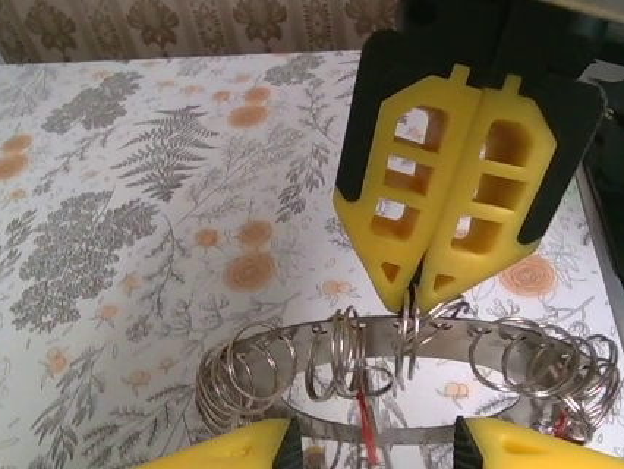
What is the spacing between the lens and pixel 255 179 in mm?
514

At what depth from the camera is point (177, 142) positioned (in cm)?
57.5

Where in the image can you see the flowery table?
(68, 249)

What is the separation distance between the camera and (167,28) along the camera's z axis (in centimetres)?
75.1

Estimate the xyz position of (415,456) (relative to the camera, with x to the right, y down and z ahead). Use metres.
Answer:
(0.058, 0.124, 0.313)

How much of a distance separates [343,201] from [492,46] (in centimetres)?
4.6

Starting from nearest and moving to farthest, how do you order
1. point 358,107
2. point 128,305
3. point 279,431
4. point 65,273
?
1. point 279,431
2. point 358,107
3. point 128,305
4. point 65,273

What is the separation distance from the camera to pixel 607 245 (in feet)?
1.31

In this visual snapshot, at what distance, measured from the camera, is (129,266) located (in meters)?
0.46

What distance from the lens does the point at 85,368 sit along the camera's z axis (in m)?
0.39

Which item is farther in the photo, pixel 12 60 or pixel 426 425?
pixel 12 60

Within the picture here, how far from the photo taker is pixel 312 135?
0.55 meters

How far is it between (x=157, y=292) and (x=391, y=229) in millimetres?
326

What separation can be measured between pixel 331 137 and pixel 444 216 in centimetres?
42.6

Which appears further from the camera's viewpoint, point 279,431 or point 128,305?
point 128,305

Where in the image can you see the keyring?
(327,428)

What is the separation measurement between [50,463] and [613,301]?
36.6 cm

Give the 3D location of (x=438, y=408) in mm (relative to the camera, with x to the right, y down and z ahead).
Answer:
(75, 102, 330)

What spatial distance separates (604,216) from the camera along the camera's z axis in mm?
410
